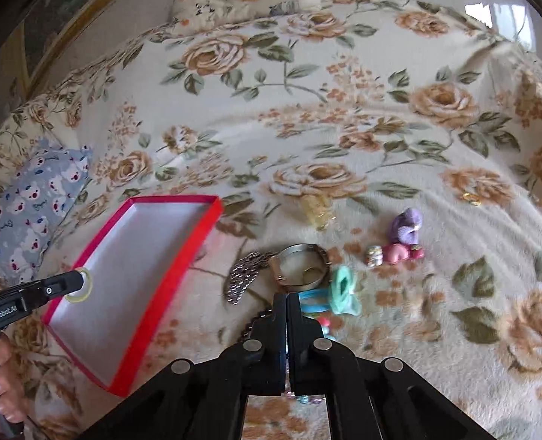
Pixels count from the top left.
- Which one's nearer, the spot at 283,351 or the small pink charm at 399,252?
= spot at 283,351
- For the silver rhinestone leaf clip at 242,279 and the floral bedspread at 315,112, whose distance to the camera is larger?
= floral bedspread
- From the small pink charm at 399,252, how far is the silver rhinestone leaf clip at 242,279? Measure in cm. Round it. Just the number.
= 16
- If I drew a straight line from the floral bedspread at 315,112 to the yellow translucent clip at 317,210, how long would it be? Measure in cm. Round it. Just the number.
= 34
